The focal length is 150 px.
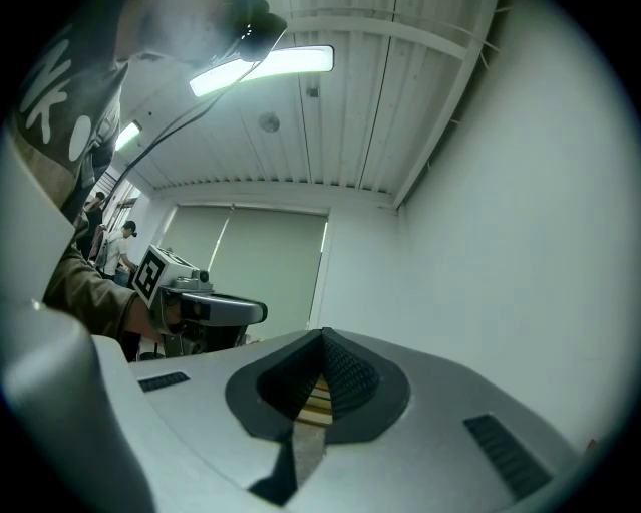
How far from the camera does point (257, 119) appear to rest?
144.0 cm

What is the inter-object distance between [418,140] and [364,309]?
2070 millimetres

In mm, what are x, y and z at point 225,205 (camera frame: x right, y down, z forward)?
(-1836, -981, 2562)

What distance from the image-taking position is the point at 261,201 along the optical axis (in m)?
2.390

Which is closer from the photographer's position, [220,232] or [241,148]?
[241,148]

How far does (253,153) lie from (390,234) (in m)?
2.384

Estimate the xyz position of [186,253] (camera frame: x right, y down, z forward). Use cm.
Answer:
(-251.3, -4.7, 229.7)

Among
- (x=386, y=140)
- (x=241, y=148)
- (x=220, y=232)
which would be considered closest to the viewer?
(x=386, y=140)

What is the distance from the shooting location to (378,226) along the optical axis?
2097 mm

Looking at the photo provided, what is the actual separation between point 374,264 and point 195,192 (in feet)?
12.136

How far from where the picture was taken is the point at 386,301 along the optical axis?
67.26 inches

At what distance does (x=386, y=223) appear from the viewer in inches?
83.38

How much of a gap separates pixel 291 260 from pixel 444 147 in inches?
92.89

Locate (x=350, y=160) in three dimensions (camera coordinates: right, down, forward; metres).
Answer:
(0.405, -1.297, 1.818)

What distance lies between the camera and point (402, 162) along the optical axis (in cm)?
162.2

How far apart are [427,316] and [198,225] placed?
12.633ft

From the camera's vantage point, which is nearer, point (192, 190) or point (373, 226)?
point (373, 226)

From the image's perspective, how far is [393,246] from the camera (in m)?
1.977

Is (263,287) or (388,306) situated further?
(263,287)

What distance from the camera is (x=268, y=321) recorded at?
6.124 feet

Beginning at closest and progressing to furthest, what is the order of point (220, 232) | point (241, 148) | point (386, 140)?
1. point (386, 140)
2. point (241, 148)
3. point (220, 232)

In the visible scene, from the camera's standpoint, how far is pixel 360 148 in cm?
161.7

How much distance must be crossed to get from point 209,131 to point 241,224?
1.601 m
